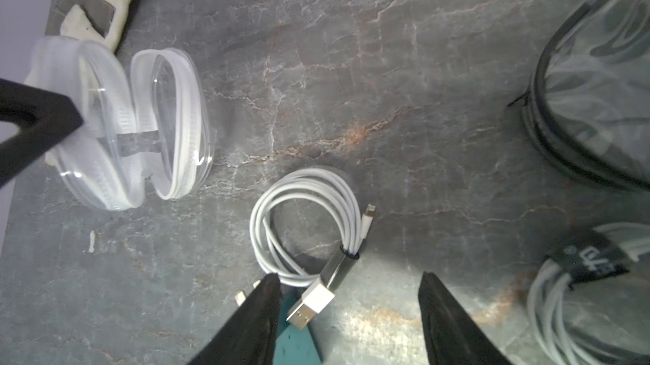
Operator: How far to go forward till I'm level with the teal charger block at column 296, row 357? I need it in centimeters. Leave out the unit.
Robot: 0.8
Operator: Q: Based on the wrist camera image, which vertical direction must the end effector shift to point directly at the teal charger block at column 296, row 357?
Robot: down
Operator: Is the target, the teal charger block at column 296, row 357, left or right of where the fingers are?
Robot: left
